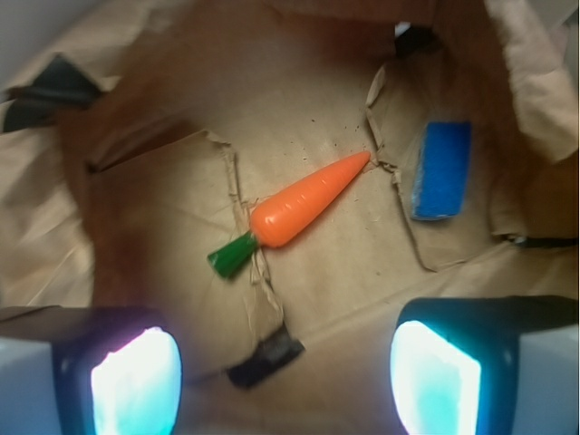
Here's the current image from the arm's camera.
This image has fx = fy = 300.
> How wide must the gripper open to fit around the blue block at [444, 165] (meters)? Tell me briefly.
Edge to edge, the blue block at [444, 165] spans 0.029 m.
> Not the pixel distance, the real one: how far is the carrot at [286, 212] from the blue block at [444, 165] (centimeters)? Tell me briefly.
The distance of the carrot at [286, 212] from the blue block at [444, 165] is about 10.4 cm.
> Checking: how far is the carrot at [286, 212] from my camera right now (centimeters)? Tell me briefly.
Measured from the camera, the carrot at [286, 212] is 18.3 cm away.
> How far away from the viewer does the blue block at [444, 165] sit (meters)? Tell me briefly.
Relative to the camera, the blue block at [444, 165] sits at a depth of 0.184 m.
